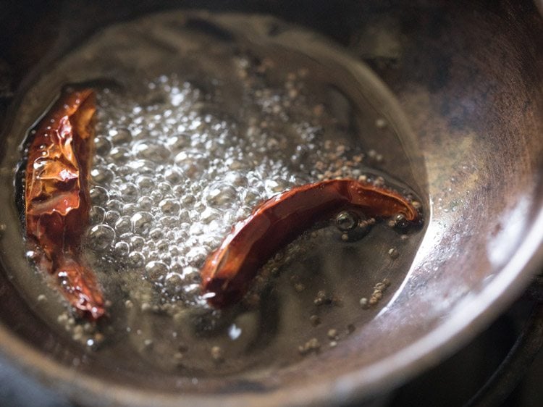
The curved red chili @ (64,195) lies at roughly 227 millimeters from the camera.
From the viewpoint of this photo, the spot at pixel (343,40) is 270 millimeters away.
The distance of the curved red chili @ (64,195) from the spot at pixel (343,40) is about 94 millimeters.
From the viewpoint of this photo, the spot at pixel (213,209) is 233 millimeters away.
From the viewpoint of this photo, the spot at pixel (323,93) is 263 millimeters away.
